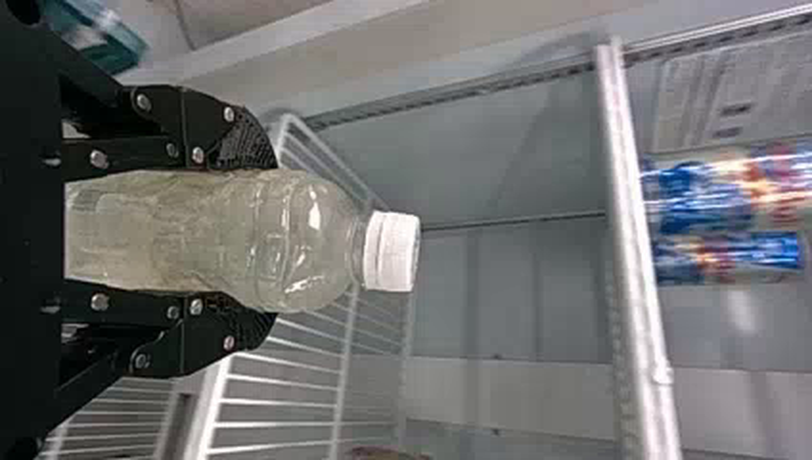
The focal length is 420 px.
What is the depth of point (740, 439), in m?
0.42
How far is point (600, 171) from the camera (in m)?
0.46
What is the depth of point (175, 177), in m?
0.14
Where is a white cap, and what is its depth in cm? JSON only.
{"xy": [393, 229], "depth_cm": 15.3}
